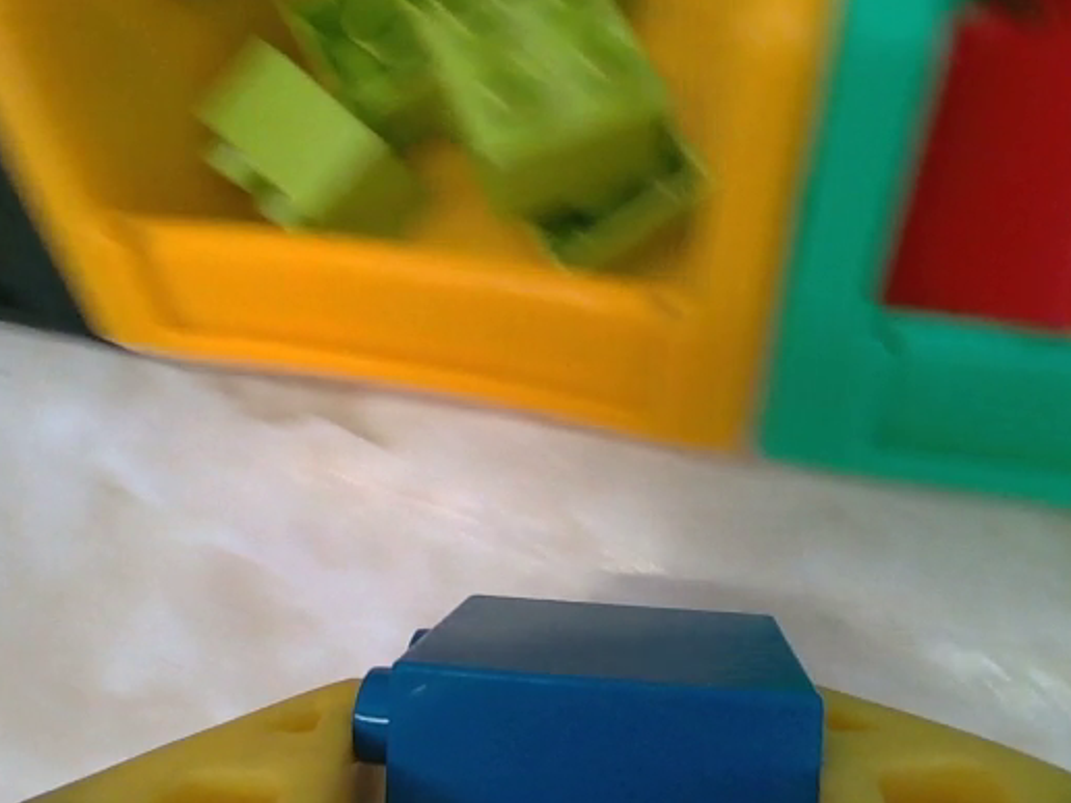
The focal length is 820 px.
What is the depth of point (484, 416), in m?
0.171
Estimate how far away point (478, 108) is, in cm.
12.7
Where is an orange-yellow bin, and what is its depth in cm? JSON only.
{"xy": [86, 25], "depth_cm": 12.8}
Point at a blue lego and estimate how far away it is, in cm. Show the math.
Location: (580, 752)
Endpoints: (358, 752), (820, 752)
Apparent span = 820 − 358 = 462 px
Real span ≈ 4.1 cm
Depth = focal length × real span ÷ apparent span = 820 × 4.1 ÷ 462 = 7.3 cm
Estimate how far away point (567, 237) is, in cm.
14.6
